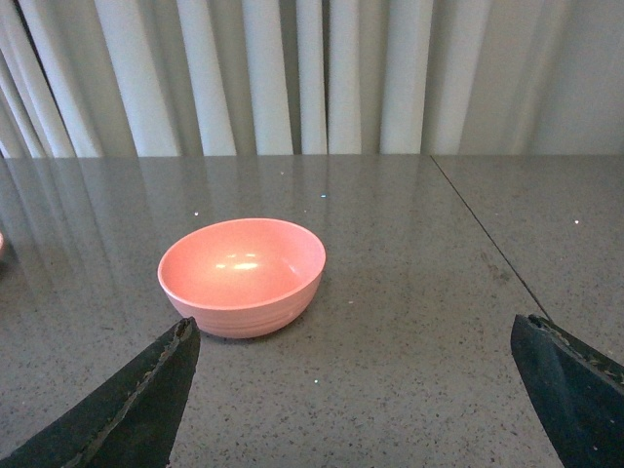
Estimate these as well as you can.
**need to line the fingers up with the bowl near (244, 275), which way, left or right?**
left

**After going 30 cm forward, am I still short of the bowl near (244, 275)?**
no

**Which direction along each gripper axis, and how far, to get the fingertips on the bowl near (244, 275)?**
left: 7.5 cm, down: 15.1 cm and forward: 23.3 cm

